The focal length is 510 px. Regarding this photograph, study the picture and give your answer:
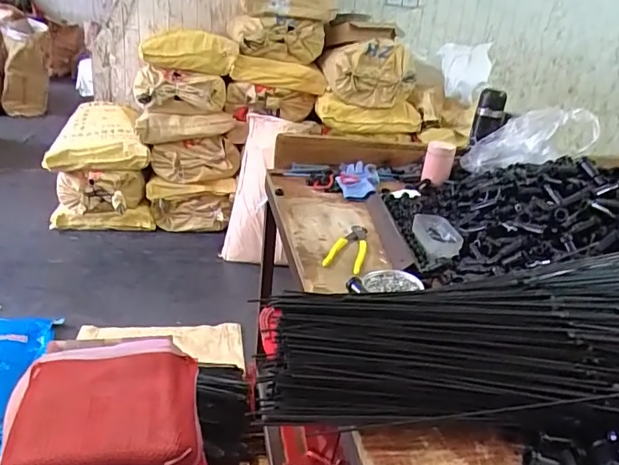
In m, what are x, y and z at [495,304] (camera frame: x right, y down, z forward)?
(0.206, 0.080, 0.565)

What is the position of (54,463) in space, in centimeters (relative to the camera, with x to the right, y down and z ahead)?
(-37.5, 33.9, 75.0)

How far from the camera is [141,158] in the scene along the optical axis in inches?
89.38

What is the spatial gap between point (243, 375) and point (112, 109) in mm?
1570

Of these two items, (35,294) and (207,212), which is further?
(207,212)

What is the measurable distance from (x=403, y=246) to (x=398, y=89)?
137.9cm

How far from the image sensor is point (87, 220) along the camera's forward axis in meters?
2.266

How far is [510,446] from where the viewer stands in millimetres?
521

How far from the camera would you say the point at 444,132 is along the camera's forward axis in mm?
2184

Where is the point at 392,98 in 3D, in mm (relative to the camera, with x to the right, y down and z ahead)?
(349, -564, 2151)

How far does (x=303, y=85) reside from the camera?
223.8 cm

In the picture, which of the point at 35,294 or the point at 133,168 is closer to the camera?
the point at 35,294

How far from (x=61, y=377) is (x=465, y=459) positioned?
71.6 centimetres

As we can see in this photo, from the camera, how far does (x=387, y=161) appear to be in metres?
1.261

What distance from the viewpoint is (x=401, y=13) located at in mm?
2488

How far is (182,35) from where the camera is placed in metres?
2.264

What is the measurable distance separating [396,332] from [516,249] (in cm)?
37.6

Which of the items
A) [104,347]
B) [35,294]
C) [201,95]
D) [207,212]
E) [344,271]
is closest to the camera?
[344,271]

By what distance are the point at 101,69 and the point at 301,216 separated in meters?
1.996

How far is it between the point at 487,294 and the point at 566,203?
394mm

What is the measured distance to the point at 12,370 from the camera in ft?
4.938

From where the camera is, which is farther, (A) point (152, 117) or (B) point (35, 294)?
(A) point (152, 117)

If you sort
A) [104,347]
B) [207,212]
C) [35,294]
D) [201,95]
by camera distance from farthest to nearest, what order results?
1. [207,212]
2. [201,95]
3. [35,294]
4. [104,347]
